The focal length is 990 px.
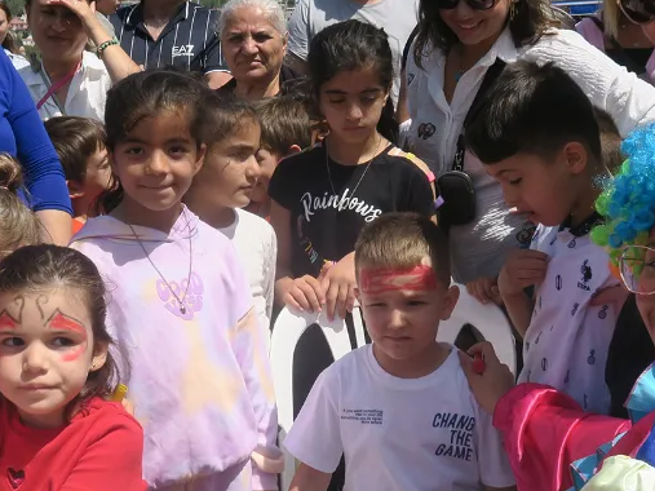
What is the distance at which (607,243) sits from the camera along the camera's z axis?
6.76 feet

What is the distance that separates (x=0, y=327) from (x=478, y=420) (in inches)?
53.0

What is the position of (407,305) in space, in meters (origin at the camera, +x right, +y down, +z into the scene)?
(0.22, 0.17, 2.82)

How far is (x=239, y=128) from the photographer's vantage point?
3454 mm

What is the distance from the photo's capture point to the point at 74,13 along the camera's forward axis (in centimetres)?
452

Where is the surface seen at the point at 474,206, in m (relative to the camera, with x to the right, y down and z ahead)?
(0.50, -0.14, 3.48)

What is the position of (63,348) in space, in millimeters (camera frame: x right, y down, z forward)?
(-595, 232, 2204)

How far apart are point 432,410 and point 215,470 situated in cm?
64

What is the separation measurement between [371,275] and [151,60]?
281cm

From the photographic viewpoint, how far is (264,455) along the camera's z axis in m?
3.07

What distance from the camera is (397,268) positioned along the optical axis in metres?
2.78

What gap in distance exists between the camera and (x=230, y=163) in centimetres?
346

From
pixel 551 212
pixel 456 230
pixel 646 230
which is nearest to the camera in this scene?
pixel 646 230

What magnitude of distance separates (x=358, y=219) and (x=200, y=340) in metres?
0.96

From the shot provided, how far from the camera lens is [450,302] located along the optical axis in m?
2.91

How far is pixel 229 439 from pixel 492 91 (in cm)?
123

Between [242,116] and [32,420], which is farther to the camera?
[242,116]

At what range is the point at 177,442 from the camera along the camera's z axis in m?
2.79

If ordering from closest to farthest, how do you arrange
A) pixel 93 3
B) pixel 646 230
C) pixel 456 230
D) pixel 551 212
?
1. pixel 646 230
2. pixel 551 212
3. pixel 456 230
4. pixel 93 3

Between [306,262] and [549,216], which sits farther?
[306,262]

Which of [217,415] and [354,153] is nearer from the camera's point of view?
[217,415]

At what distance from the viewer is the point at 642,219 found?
77.1 inches

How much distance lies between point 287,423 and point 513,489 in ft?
2.70
